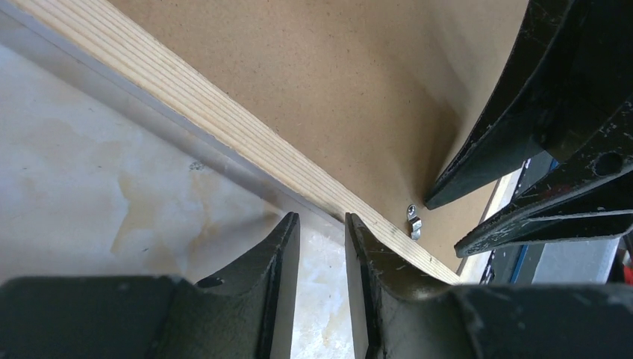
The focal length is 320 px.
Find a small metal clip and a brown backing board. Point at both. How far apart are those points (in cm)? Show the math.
Small metal clip: at (414, 220), depth ≈ 19.5 cm
Brown backing board: at (363, 75), depth ≈ 15.6 cm
Difference across the image ≈ 8.3 cm
Depth difference = 19.5 − 15.6 = 3.9 cm
Straight-line distance = √(difference across the image² + depth difference²) = √(8.3² + 3.9²) = 9.2 cm
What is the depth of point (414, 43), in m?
0.173
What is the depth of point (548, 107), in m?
0.161
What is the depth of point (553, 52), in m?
0.138
